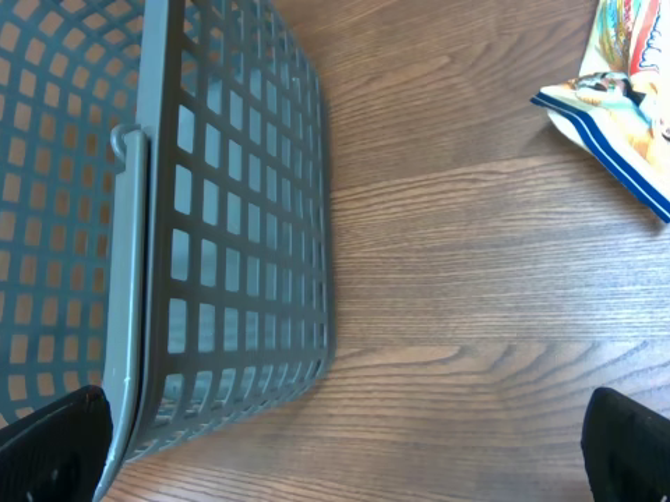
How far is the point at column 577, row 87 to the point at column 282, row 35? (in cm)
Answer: 24.1 cm
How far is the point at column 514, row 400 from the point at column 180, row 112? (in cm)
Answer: 32.1 cm
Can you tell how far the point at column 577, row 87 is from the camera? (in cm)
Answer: 31.8 cm
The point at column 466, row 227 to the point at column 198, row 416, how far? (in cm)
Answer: 27.3 cm
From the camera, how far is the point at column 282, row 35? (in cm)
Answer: 39.5 cm
